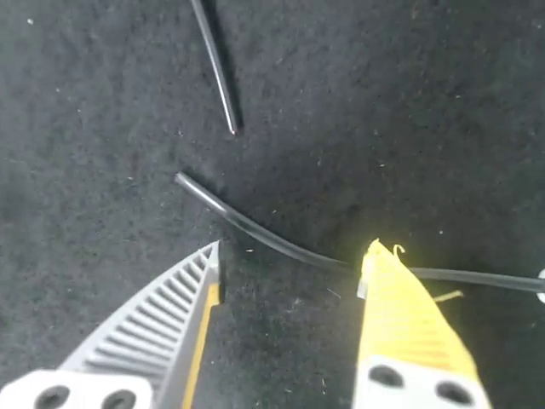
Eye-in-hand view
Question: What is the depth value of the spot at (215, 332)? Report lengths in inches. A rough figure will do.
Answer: 5 inches

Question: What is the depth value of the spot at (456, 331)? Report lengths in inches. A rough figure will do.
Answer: 5 inches

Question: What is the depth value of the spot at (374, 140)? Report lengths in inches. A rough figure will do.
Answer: 5 inches

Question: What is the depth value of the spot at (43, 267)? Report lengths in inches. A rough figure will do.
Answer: 5 inches

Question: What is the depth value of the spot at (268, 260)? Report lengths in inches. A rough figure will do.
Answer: 5 inches

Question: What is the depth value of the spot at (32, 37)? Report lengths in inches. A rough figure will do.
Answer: 5 inches

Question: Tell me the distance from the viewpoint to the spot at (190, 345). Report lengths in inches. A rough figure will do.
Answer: 3 inches

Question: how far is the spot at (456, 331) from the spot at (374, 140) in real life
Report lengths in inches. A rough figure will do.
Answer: 3 inches

